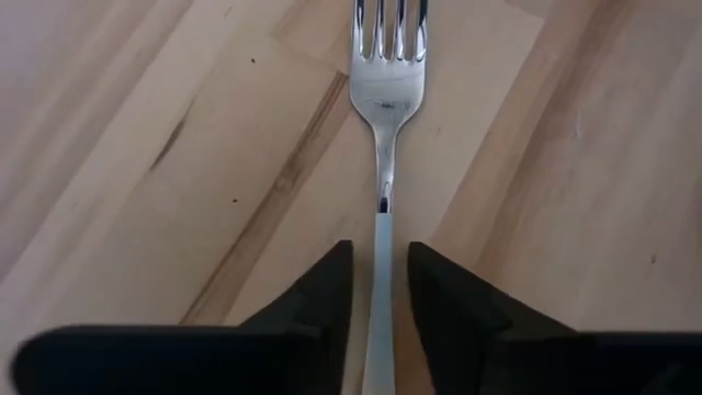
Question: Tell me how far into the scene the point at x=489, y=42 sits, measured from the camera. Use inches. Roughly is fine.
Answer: 5

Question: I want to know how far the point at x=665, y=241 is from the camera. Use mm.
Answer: 109

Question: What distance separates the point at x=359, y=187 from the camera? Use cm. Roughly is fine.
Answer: 11

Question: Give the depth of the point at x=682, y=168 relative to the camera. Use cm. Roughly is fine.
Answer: 11

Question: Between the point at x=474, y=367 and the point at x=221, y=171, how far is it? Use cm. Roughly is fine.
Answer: 9

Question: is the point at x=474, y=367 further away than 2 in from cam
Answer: yes

